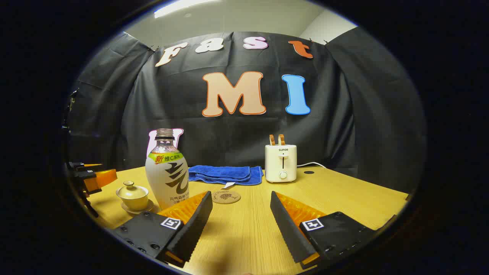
<question>which of the white toaster and the round cork coaster does the camera see from farther away</question>
<answer>It's the white toaster.</answer>
<question>Would you mind estimating how wide the white toaster is? No need to be exact.</question>
<answer>Somewhere near 126 mm.</answer>
<question>How long would a straight line from the folded blue towel at x=225, y=173 to the white toaster at x=280, y=162 be? No need to be exact.</question>
<answer>Looks like 281 mm.</answer>
<question>What depth does the camera see the folded blue towel at? No need to be exact.</question>
<answer>Maybe 575 mm.</answer>
